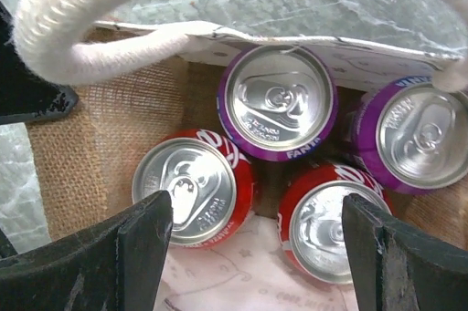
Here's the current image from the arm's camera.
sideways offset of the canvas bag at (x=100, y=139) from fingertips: Left 7.7 cm
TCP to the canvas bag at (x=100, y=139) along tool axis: 3.0 cm
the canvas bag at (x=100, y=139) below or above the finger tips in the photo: Above
